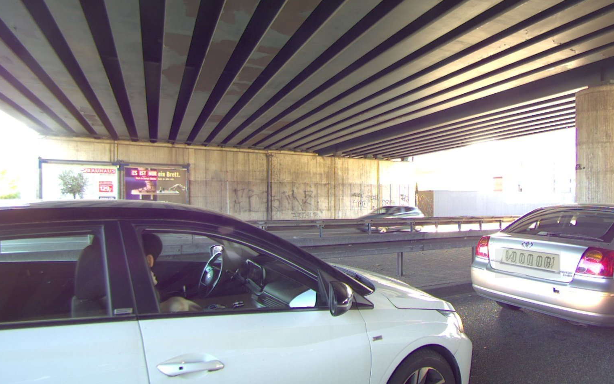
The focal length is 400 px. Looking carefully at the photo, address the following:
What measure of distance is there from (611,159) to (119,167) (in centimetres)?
2295

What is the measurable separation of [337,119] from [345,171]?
10669 millimetres

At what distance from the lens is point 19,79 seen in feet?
42.6

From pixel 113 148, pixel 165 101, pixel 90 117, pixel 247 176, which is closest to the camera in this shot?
pixel 165 101

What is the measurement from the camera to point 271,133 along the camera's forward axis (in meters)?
23.5

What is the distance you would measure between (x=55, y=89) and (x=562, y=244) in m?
18.4

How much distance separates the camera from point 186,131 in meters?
25.6

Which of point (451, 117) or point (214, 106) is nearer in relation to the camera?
point (214, 106)

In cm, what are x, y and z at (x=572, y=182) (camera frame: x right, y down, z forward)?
(856, -31, 1267)

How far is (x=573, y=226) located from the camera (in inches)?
167

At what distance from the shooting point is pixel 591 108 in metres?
12.1

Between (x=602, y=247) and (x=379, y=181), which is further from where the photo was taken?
(x=379, y=181)

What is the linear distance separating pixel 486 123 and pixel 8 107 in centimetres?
2210

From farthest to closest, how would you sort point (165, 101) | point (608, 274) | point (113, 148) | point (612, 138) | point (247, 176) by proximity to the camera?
point (247, 176) > point (113, 148) > point (165, 101) > point (612, 138) > point (608, 274)

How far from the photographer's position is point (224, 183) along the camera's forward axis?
2615 centimetres

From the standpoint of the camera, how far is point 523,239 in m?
4.41

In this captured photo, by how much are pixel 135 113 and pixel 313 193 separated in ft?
47.4

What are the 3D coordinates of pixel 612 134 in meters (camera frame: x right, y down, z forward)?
(9.30, -1.69, 11.96)

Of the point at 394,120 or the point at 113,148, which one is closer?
the point at 394,120

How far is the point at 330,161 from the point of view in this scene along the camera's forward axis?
30255 millimetres

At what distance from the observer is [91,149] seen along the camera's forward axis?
22.5m

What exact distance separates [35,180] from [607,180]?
25175mm

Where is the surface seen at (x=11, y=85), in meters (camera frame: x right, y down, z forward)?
(-9.91, -3.44, 13.61)
